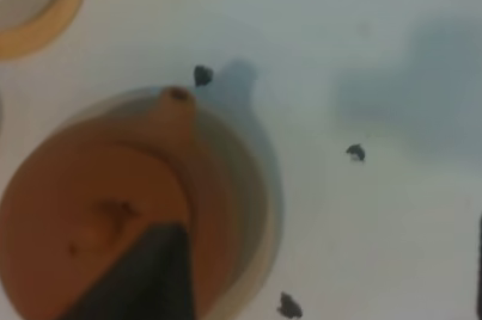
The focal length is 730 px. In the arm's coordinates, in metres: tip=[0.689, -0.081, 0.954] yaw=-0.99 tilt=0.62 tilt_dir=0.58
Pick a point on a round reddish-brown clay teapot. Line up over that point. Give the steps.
Round reddish-brown clay teapot: pixel (111, 177)
Going straight down, the gripper lands at: (294, 234)
Offset right in the image ≈ -0.063 m
Offset up in the image ≈ 0.020 m
Image right, in the arm's axes = (cos(yaw), sin(yaw)) = (cos(-0.99), sin(-0.99)) = (0.549, -0.836)
Image up, in the arm's axes = (-sin(yaw), cos(yaw)) = (0.836, 0.549)
Move = offset right × image right + offset up × image up = -0.063 × (0.549, -0.836) + 0.020 × (0.836, 0.549) = (-0.018, 0.064) m
Goal = tip + move = (0.689, -0.081) + (-0.018, 0.064) = (0.671, -0.017) m
Length of the move = √((-0.018)² + 0.064²) = 0.066 m
Lined up already (within 0.02 m)? 0.066 ≥ 0.02, so no
